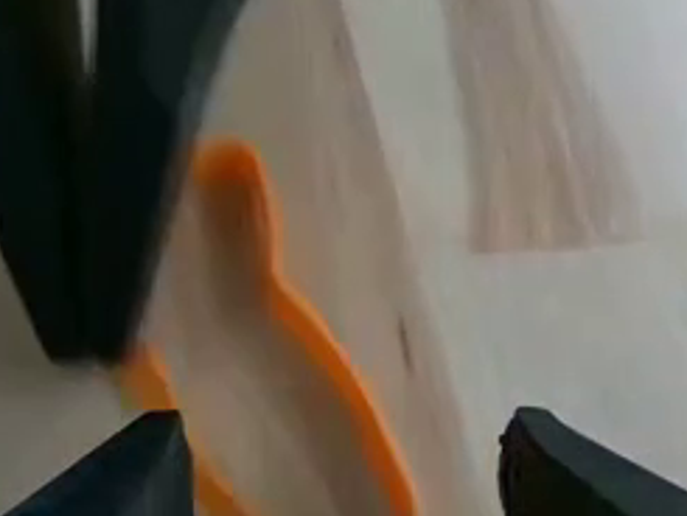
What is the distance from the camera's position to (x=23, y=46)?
0.347 ft

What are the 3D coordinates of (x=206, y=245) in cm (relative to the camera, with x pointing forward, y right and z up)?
(14.5, -2.2, 0.2)

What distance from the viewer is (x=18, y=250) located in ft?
0.373

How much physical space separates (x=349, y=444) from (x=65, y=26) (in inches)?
2.73

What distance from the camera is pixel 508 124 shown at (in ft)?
0.559

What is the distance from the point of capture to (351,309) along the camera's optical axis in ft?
0.468

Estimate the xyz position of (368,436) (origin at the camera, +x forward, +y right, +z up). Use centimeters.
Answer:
(13.1, 0.3, -2.6)

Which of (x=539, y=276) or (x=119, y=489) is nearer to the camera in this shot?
(x=119, y=489)

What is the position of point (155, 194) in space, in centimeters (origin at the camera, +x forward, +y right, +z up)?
(11.1, -2.3, 0.8)

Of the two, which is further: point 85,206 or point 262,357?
point 262,357

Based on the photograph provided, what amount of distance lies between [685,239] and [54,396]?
0.108 meters

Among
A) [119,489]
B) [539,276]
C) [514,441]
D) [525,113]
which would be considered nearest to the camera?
[119,489]

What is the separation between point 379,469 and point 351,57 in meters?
0.081

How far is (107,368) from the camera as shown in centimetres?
13.0

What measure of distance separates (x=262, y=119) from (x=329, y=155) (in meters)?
0.014

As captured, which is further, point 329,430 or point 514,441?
point 329,430

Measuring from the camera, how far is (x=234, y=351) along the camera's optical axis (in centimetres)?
13.5

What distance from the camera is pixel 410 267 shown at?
0.149 metres

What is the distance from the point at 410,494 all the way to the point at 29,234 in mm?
62

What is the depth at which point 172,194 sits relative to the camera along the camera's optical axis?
0.117 meters

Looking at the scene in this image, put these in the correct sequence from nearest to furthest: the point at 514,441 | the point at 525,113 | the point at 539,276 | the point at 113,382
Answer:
the point at 514,441, the point at 113,382, the point at 539,276, the point at 525,113

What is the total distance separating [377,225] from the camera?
0.152 m

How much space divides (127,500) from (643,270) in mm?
107
